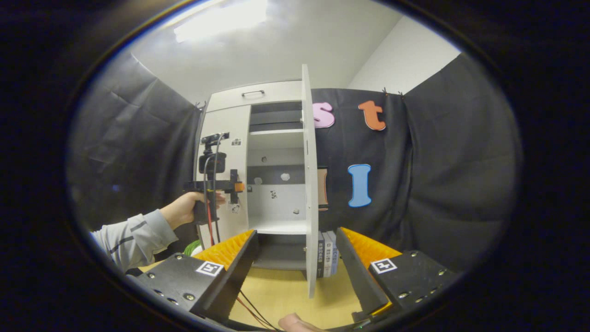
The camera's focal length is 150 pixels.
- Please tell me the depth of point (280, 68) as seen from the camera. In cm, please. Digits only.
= 168.9
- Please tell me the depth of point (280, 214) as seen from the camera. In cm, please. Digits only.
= 82.5
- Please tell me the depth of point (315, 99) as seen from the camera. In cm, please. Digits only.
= 99.4
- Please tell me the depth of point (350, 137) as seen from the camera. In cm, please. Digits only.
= 91.4
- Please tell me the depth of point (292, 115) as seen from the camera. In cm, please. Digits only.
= 74.3
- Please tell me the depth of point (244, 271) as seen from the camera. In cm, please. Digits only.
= 9.0
